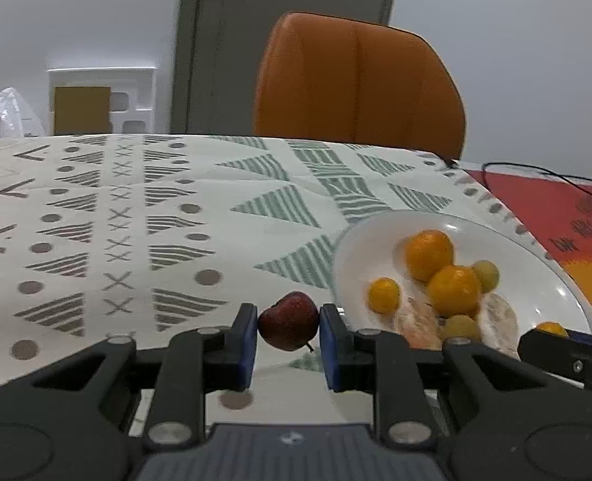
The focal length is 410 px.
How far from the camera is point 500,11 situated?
974 millimetres

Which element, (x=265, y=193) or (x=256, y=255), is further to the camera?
(x=265, y=193)

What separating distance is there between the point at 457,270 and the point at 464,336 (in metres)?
0.051

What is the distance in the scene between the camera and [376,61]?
2.505 ft

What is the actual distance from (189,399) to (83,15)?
65.73 inches

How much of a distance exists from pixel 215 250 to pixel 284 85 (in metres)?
0.444

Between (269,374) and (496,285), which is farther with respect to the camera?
(496,285)

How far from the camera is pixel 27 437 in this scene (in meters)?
0.051

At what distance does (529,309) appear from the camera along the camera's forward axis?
28.9cm

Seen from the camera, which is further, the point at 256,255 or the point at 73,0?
the point at 73,0

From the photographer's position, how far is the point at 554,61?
2.711 feet

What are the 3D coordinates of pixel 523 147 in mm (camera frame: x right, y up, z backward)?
(630, 248, -986)

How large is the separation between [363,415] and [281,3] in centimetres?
160.2

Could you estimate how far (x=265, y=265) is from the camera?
29.9 cm

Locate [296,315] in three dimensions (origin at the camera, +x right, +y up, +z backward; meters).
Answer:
(0.000, -0.025, -0.136)

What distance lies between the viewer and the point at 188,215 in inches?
13.23

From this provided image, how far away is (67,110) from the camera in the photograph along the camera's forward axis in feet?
4.539
